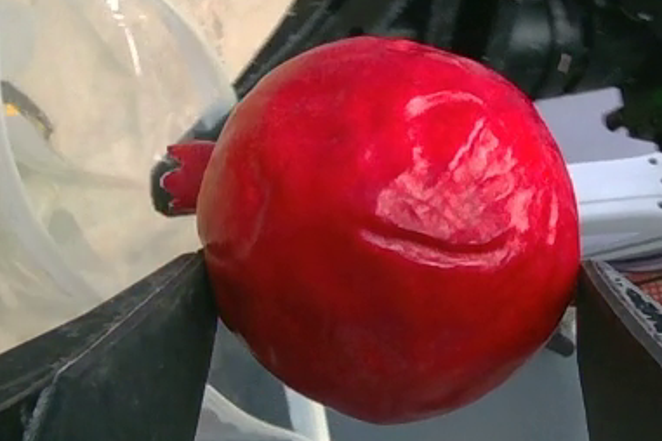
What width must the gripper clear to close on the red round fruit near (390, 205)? I'd put it at 6.4 centimeters.
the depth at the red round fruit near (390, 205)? Somewhere near 11.5 centimeters.
